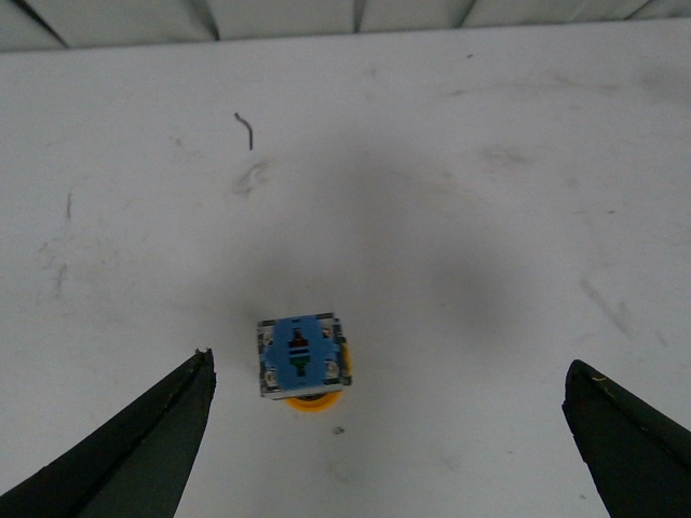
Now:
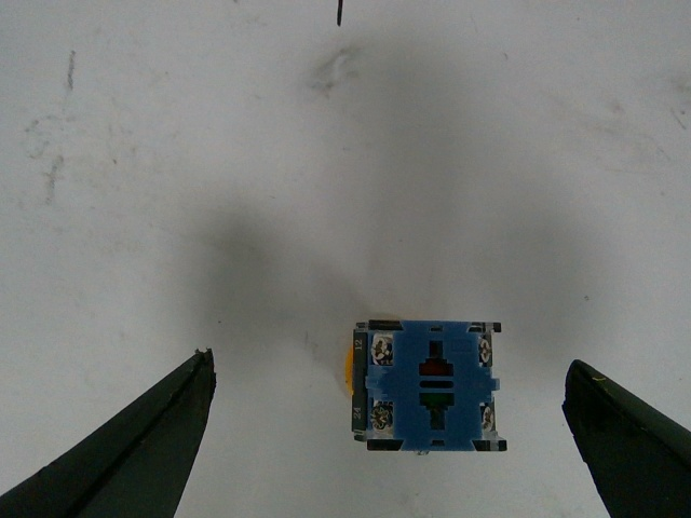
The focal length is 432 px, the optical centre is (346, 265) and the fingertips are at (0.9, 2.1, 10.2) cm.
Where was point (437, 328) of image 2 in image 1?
[297, 320]
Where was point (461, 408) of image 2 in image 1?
[314, 363]
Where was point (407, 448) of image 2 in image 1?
[283, 392]
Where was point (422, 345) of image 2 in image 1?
[289, 331]
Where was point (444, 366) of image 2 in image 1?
[303, 341]
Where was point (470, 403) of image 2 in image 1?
[319, 359]
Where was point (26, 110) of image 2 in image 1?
[38, 238]
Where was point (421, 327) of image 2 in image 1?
[287, 321]
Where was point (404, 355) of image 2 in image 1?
[279, 338]
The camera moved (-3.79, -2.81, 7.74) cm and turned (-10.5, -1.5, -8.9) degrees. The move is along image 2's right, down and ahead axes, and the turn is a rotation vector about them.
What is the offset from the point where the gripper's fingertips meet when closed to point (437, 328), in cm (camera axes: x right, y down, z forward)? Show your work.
Match in image 1: (297, 320)
Lens distortion: small
Corrected for the turn = (297, 320) rotated by (10.5, 1.5, 8.9) degrees = (307, 233)
Parallax in x = 307 − 437 = -130 px
Pixels from centre = 307 − 346 = -39 px
Depth = (focal length × move right − pixels from centre × move ahead) ÷ parallax = (432 × (-3.79) − (-39) × 7.74) ÷ (-130) = (-1637.28 − (-301.86)) ÷ (-130) = -1335.42 ÷ (-130) = 10.3 cm
Right of the camera = (x − centre x) × depth ÷ focal length = (437 − 346) × 10.3 ÷ 432 = 2.2 cm
Down from the camera = (y − centre y) × depth ÷ focal length = (328 − 265) × 10.3 ÷ 432 = 1.5 cm
Offset = (right, down, depth) − fingertips = (2.2, 1.5, 10.3) − (0.9, 2.1, 10.2) = (1.3, -0.6, 0.1) cm
Would closing now pinch that exact spot? yes
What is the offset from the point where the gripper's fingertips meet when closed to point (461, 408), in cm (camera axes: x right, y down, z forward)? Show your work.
Match in image 1: (314, 363)
Lens distortion: small
Corrected for the turn = (314, 363) rotated by (10.5, 1.5, 8.9) degrees = (318, 277)
Parallax in x = 318 − 461 = -143 px
Pixels from centre = 318 − 346 = -28 px
Depth = (focal length × move right − pixels from centre × move ahead) ÷ parallax = (432 × (-3.79) − (-28) × 7.74) ÷ (-143) = (-1637.28 − (-216.72)) ÷ (-143) = -1420.56 ÷ (-143) = 9.9 cm
Right of the camera = (x − centre x) × depth ÷ focal length = (461 − 346) × 9.9 ÷ 432 = 2.6 cm
Down from the camera = (y − centre y) × depth ÷ focal length = (408 − 265) × 9.9 ÷ 432 = 3.3 cm
Offset = (right, down, depth) − fingertips = (2.6, 3.3, 9.9) − (0.9, 2.1, 10.2) = (1.7, 1.2, -0.3) cm
Would closing now pinch that exact spot? yes
